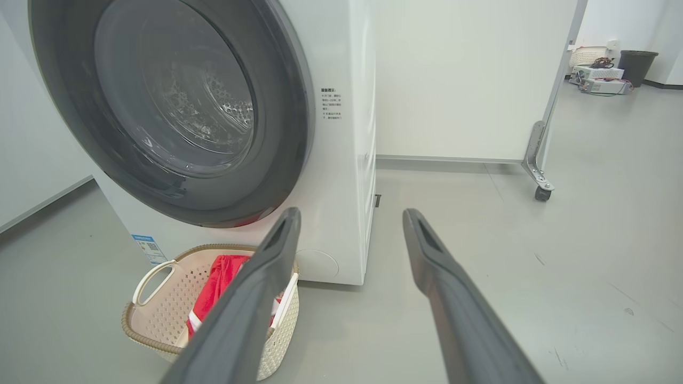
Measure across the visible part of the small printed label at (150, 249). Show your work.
Actual span ≈ 9.1 cm
Edge pixels: (141, 235), (160, 263)
Span in pixels = √((160 - 141)² + (263 - 235)²) = 34 px
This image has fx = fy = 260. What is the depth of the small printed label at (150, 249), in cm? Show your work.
Distance from the camera = focal length × actual span / span in pixels = 260 × 9.1 / 34 = 69.6 cm
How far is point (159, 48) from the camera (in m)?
0.416
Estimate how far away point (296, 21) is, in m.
0.339
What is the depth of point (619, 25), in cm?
212.0
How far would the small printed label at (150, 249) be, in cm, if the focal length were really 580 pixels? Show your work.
Distance from the camera = focal length × actual span / span in pixels = 580 × 9.1 / 34 = 155.2 cm
